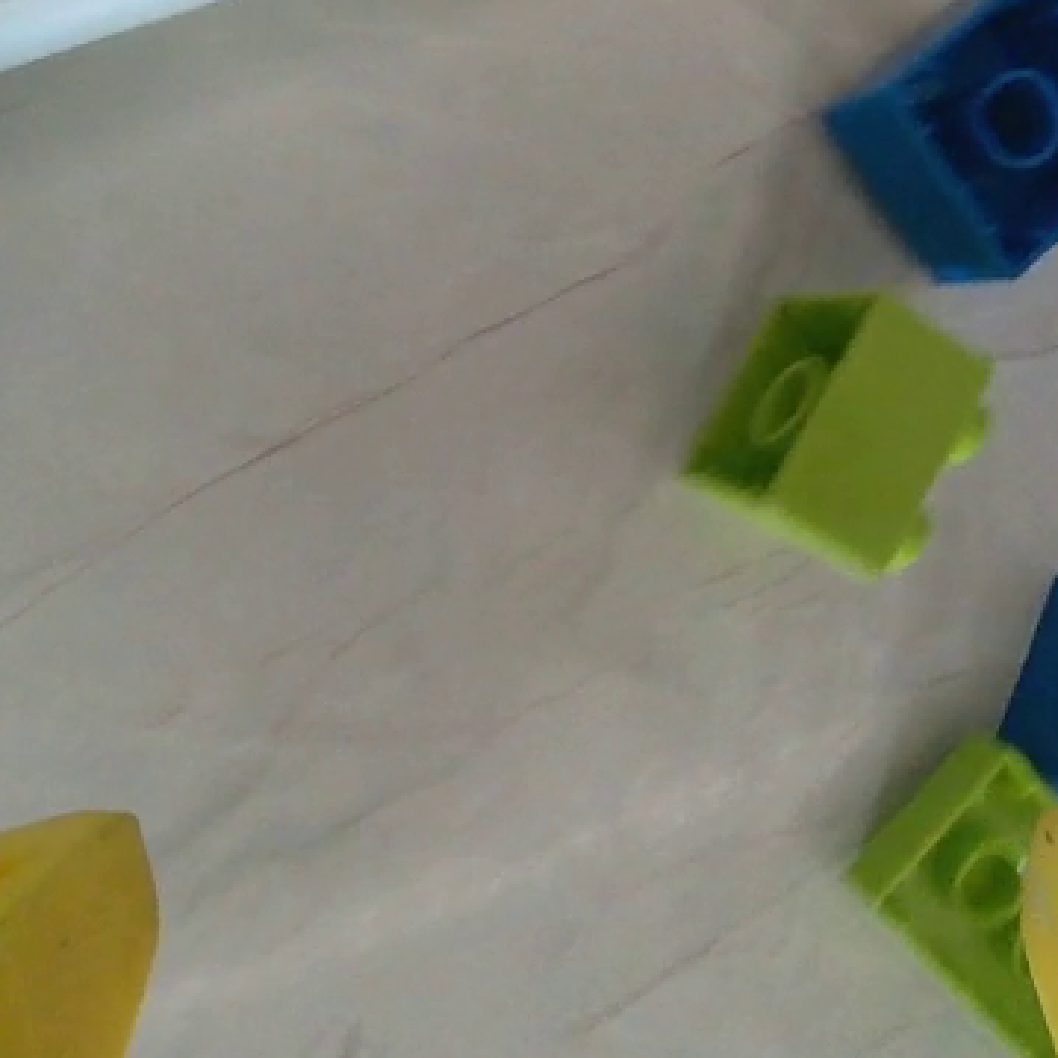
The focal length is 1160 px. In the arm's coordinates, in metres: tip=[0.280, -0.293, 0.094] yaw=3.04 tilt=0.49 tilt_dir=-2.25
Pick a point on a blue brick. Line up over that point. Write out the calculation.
Blue brick: at (997, 128)
Spot straight below the gripper: (436, 662)
Offset right in the image ≈ 0.073 m
Offset up in the image ≈ 0.074 m
Image right, in the arm's axes = (cos(yaw), sin(yaw)) = (cos(3.04), sin(3.04)) = (-0.995, 0.101)
Image up, in the arm's axes = (-sin(yaw), cos(yaw)) = (-0.101, -0.995)
Move = offset right · image right + offset up · image up = 0.073 · (-0.995, 0.101) + 0.074 · (-0.101, -0.995) = (-0.080, -0.066) m
Goal = tip + move = (0.280, -0.293) + (-0.080, -0.066) = (0.200, -0.359) m
Length of the move = √((-0.080)² + (-0.066)²) = 0.104 m
Already lined up (within 0.02 m)? 0.104 ≥ 0.02, so no
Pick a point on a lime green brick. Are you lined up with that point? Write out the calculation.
Lime green brick: at (847, 408)
Spot straight below the gripper: (436, 662)
Offset right in the image ≈ 0.045 m
Offset up in the image ≈ 0.036 m
Image right, in the arm's axes = (cos(yaw), sin(yaw)) = (cos(3.04), sin(3.04)) = (-0.995, 0.101)
Image up, in the arm's axes = (-sin(yaw), cos(yaw)) = (-0.101, -0.995)
Move = offset right · image right + offset up · image up = 0.045 · (-0.995, 0.101) + 0.036 · (-0.101, -0.995) = (-0.048, -0.031) m
Goal = tip + move = (0.280, -0.293) + (-0.048, -0.031) = (0.232, -0.324) m
Length of the move = √((-0.048)² + (-0.031)²) = 0.057 m
Lined up (within 0.02 m)? 0.057 ≥ 0.02, so no
